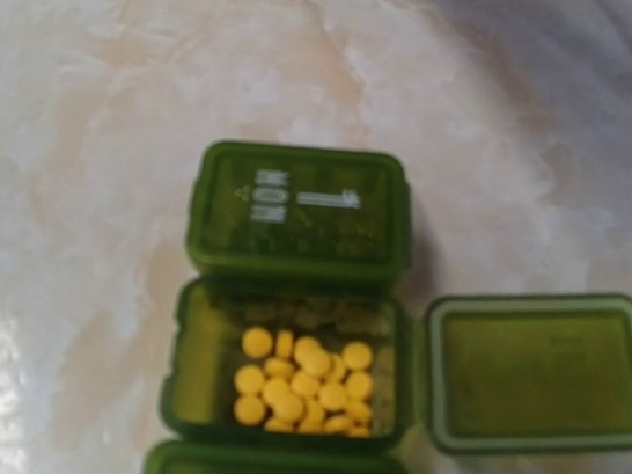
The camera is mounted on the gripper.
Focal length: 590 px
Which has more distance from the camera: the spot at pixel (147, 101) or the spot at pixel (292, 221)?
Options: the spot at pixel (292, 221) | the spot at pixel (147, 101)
the spot at pixel (147, 101)
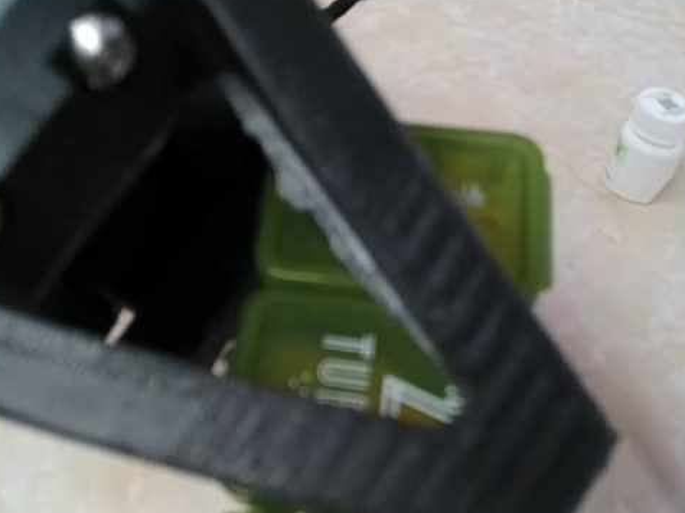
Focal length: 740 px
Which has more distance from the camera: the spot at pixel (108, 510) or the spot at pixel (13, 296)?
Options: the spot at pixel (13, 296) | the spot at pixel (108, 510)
the spot at pixel (108, 510)
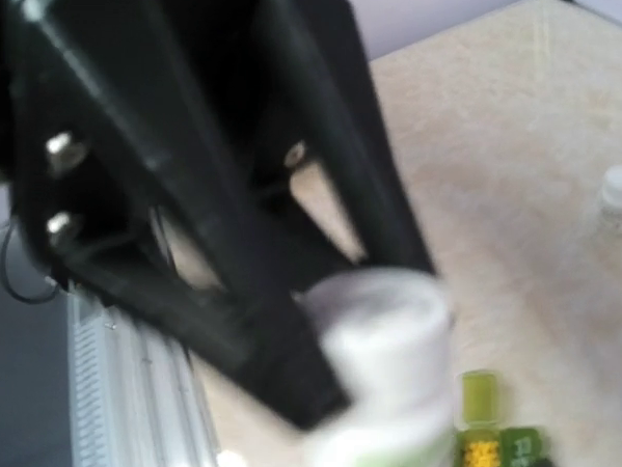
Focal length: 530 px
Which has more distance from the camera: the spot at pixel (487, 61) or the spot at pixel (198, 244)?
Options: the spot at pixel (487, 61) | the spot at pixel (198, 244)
the spot at pixel (487, 61)
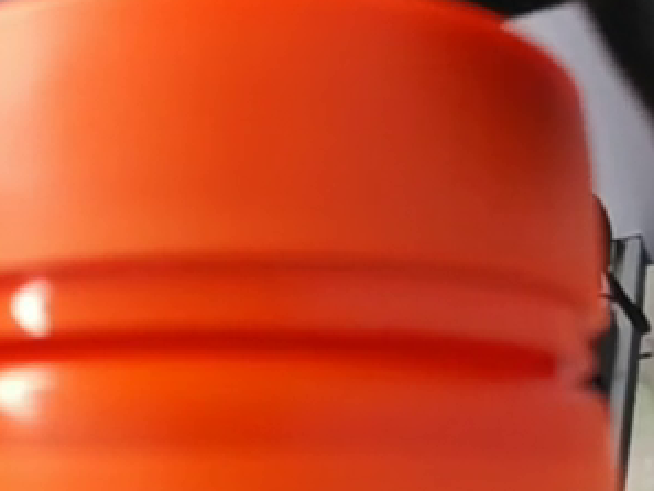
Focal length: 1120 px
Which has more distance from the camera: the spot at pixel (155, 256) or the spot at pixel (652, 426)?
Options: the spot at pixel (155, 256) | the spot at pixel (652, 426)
the spot at pixel (652, 426)
